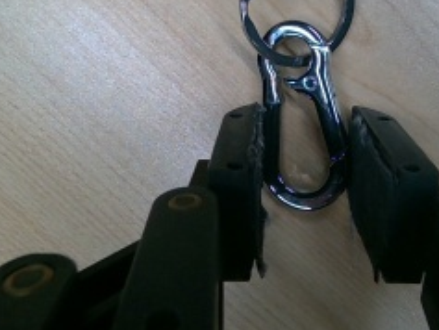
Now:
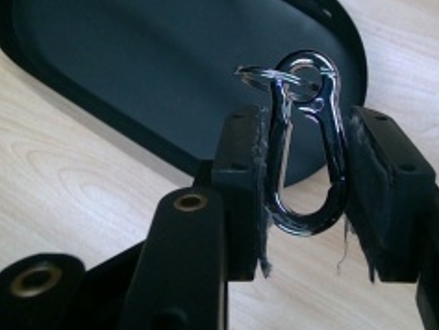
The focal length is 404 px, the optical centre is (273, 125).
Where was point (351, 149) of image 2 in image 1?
on the gripper
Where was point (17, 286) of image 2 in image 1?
on the gripper
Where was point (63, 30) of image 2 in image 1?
out of view
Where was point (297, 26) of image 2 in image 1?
out of view
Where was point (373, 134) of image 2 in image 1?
on the gripper
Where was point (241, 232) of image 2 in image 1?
on the gripper
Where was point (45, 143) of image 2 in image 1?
out of view
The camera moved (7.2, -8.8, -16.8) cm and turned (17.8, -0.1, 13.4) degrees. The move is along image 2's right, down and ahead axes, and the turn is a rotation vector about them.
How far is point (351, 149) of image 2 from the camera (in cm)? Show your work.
Same point in image 1: it moves with the camera, so can't triangulate
Estimated depth: about 9.8 cm
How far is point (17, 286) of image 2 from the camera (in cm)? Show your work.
Same point in image 1: it moves with the camera, so can't triangulate
Estimated depth: about 5.7 cm
